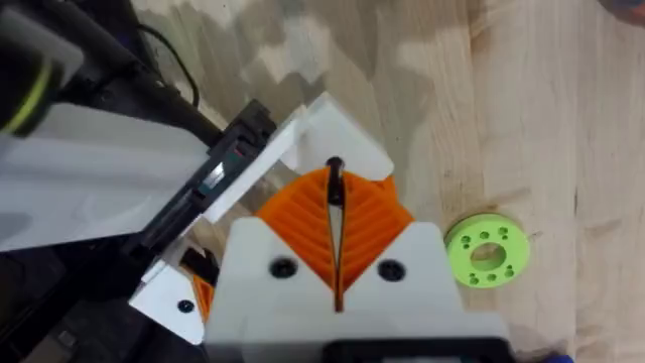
Input: What's the depth of pixel x=112, y=80 in this frame?
Options: 0.170 m | 0.615 m | 0.323 m | 1.168 m
Output: 0.170 m
Input: How far does pixel x=110, y=124 sit from pixel x=42, y=130?
Options: 0.030 m | 0.056 m | 0.105 m | 0.197 m
Output: 0.030 m
Input: How far back from the lens is pixel x=191, y=145?
Options: 0.081 m | 0.172 m
Output: 0.172 m
Input: Which is nearer to the camera, would you say: pixel x=60, y=338 or pixel x=59, y=150?
Options: pixel x=59, y=150 | pixel x=60, y=338
Output: pixel x=59, y=150
Input: Looking from the camera, how much further away is pixel x=369, y=174 than pixel x=42, y=130?
Options: 0.135 m | 0.095 m
Output: 0.095 m
